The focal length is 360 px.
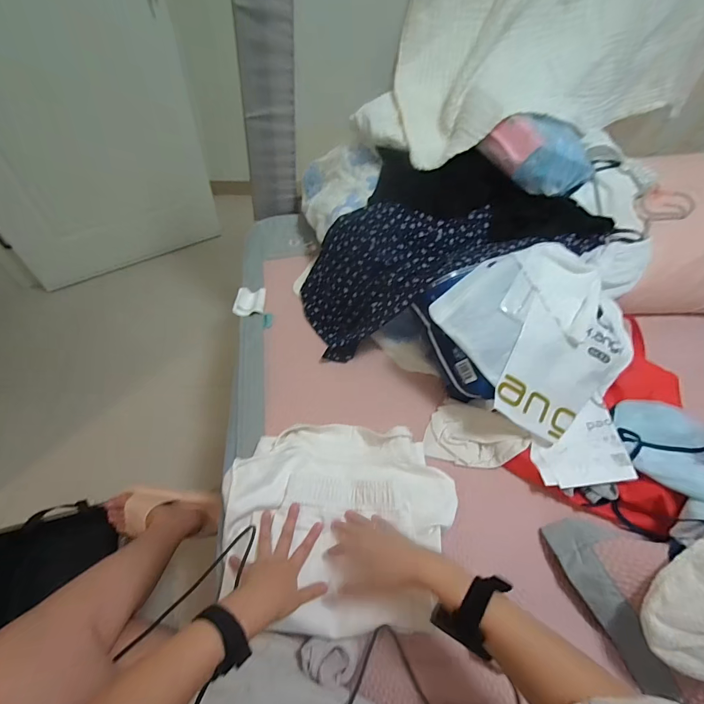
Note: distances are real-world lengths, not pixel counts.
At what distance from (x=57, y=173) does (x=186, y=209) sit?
1.578 ft

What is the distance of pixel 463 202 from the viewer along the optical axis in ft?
2.496

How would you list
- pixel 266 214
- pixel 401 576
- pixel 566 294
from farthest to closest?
pixel 266 214 > pixel 566 294 > pixel 401 576

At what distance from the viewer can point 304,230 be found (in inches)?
37.91

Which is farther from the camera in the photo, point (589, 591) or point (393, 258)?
point (393, 258)

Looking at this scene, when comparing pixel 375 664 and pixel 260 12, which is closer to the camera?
pixel 375 664

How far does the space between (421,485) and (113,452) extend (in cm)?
142.7

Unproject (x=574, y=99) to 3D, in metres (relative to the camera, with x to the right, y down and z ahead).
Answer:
(0.466, -0.529, 0.825)

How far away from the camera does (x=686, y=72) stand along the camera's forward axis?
0.880 m

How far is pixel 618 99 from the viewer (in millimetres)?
889

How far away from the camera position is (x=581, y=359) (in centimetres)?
61.9

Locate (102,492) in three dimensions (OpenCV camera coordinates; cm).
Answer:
(-97.8, 55.2, 134.5)

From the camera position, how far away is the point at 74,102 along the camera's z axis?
4.568 ft

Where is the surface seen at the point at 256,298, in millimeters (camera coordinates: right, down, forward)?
(-215, -117, 809)

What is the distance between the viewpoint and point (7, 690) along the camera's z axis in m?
0.323

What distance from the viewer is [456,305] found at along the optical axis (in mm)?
616

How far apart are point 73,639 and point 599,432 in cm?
81.3

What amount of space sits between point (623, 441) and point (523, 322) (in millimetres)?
269

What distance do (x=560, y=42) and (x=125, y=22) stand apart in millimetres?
1300

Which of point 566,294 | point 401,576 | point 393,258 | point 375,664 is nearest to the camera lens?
point 401,576

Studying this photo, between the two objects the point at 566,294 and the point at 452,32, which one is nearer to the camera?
the point at 566,294

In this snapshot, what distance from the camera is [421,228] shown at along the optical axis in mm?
736

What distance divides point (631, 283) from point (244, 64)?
92.5cm
